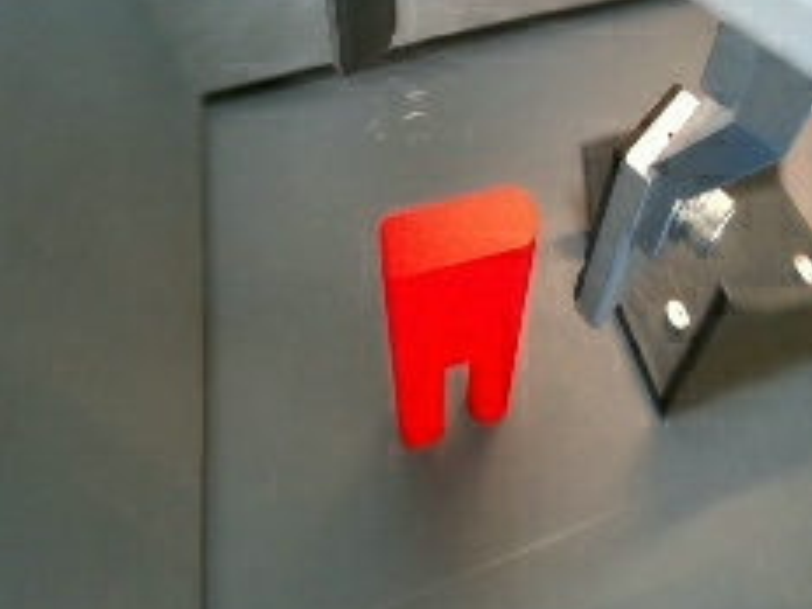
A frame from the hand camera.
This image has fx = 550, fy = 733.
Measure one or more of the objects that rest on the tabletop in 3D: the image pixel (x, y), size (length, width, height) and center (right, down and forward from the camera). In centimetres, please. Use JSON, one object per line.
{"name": "red plastic block", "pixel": [453, 271], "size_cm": [5.1, 2.1, 10.1], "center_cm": [1.9, 0.7, 21.7]}

